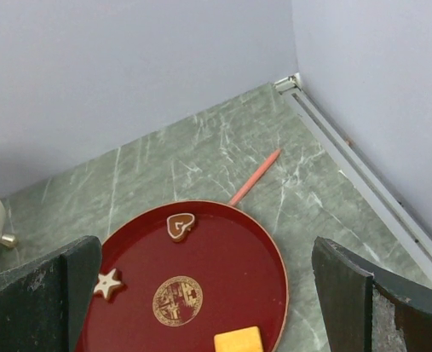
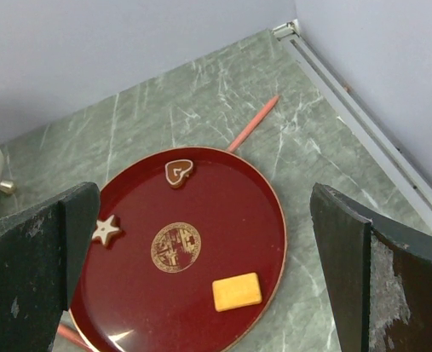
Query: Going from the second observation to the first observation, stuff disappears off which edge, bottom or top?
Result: Bottom
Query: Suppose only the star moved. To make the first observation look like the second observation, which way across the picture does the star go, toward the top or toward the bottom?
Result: Toward the top
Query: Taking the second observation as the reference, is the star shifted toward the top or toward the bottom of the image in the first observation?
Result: Toward the bottom
